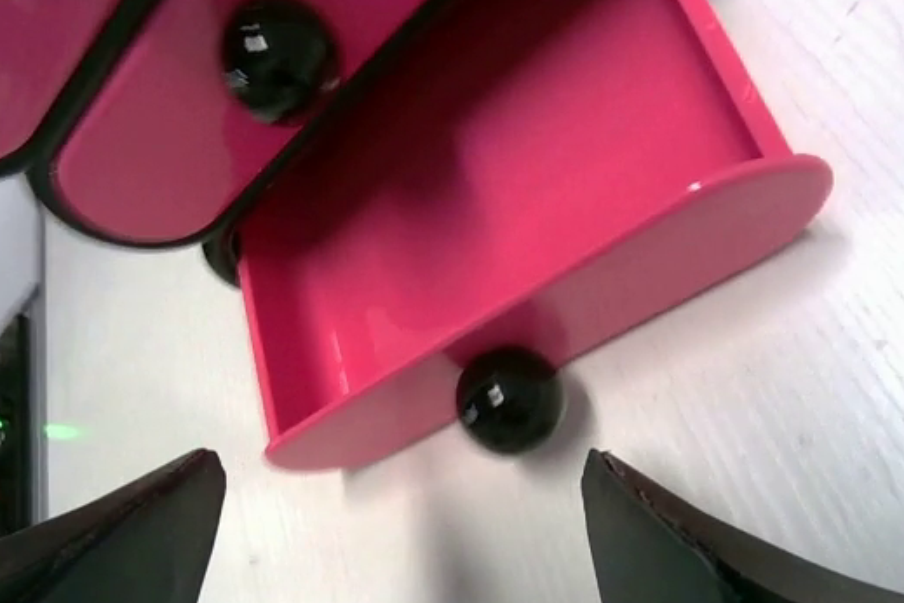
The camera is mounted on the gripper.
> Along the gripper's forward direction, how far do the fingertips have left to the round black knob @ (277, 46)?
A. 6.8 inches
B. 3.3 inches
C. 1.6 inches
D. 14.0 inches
B
